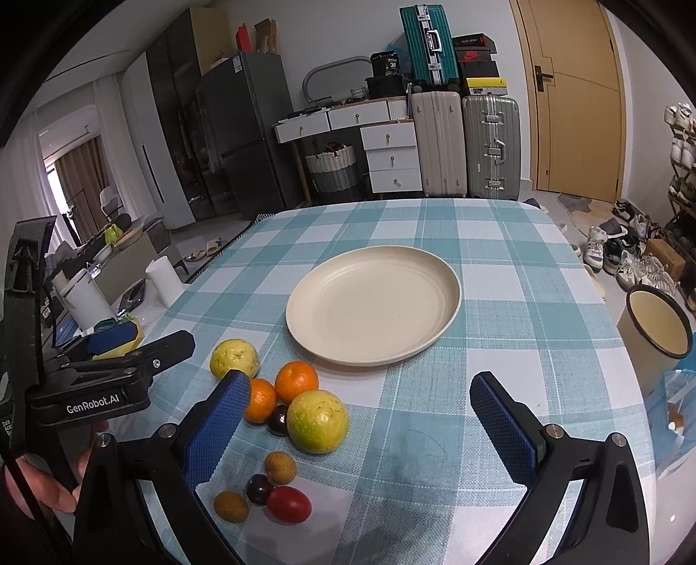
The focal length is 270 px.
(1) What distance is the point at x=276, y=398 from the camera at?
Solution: 22.9 cm.
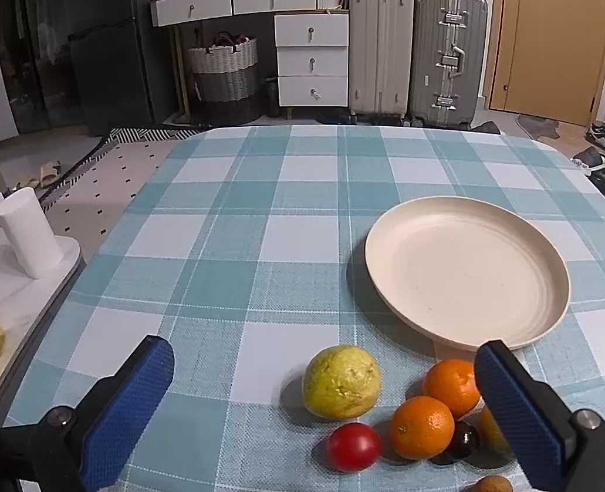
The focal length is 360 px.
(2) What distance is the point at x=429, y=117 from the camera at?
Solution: 188.8 cm.
